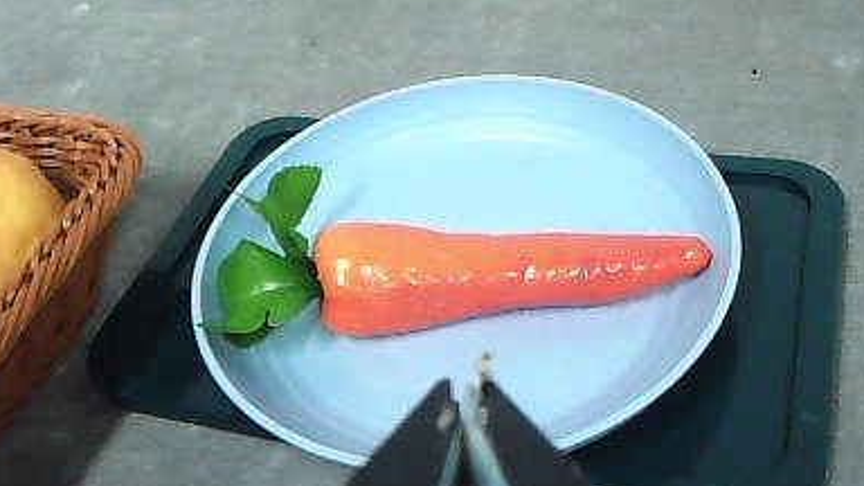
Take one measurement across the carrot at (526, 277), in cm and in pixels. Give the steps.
Real size: about 12.7 cm
Edges: (318, 277), (680, 277)
Apparent size = 680 - 318 = 362 px
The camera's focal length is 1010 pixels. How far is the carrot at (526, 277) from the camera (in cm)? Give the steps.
Depth = focal length * real size / apparent size = 1010 * 12.7 / 362 = 35.4 cm
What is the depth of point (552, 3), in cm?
53.7
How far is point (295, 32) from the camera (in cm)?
55.1
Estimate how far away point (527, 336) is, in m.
0.364
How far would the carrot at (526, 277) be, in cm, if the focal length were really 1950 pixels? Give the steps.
Depth = focal length * real size / apparent size = 1950 * 12.7 / 362 = 68.4 cm
